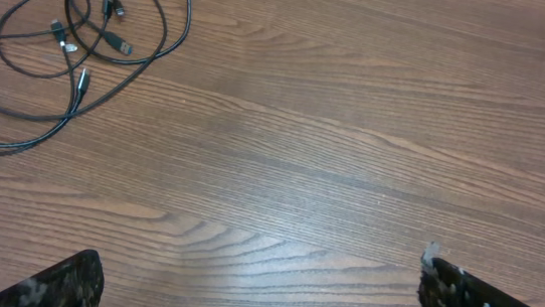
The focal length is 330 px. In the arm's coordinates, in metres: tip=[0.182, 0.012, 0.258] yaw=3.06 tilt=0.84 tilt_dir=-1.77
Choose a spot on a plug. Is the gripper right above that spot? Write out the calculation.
Plug: pixel (117, 42)
Where the gripper would land: (229, 280)
Offset right in the picture ≈ -0.161 m
Offset up in the picture ≈ 0.283 m
Picture right, in the arm's axes = (cos(yaw), sin(yaw)) = (cos(3.06), sin(3.06)) = (-0.997, 0.082)
Picture up, in the arm's axes = (-sin(yaw), cos(yaw)) = (-0.082, -0.997)
Move = offset right × picture right + offset up × picture up = -0.161 × (-0.997, 0.082) + 0.283 × (-0.082, -0.997) = (0.137, -0.295) m
New position = tip + move = (0.182, 0.012) + (0.137, -0.295) = (0.319, -0.283) m
Length of the move = √(0.137² + (-0.295)²) = 0.325 m
Lined up (within 0.02 m)? 0.325 ≥ 0.02, so no
